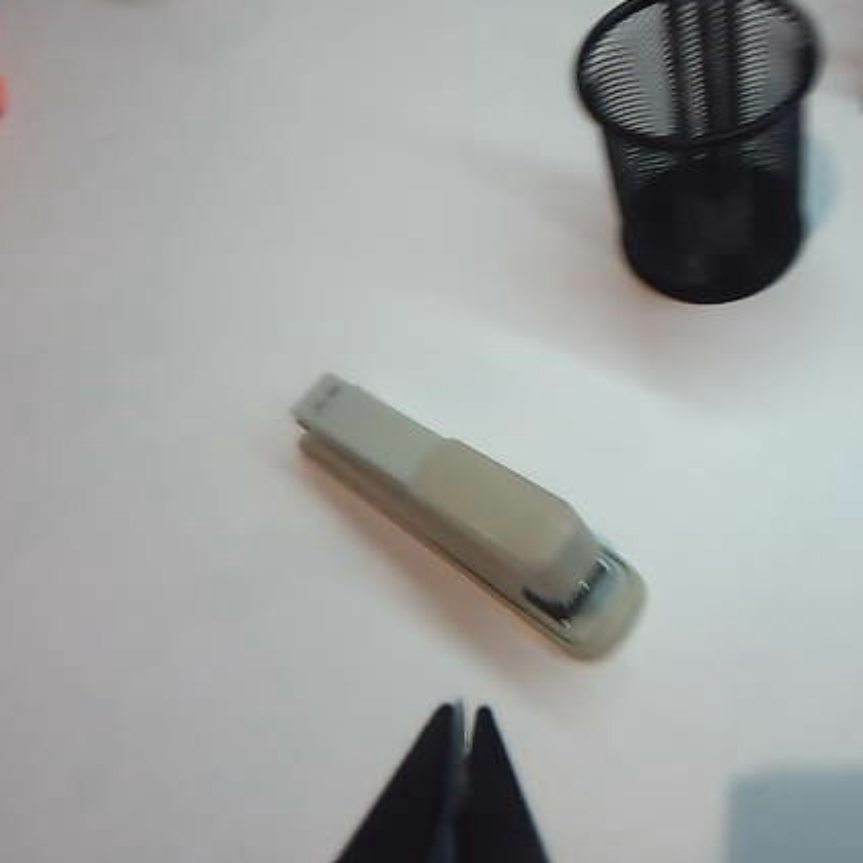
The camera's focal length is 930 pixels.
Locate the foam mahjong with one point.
I can't spot any foam mahjong.
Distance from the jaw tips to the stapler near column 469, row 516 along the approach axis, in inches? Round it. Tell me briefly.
7 inches from the fingertips.
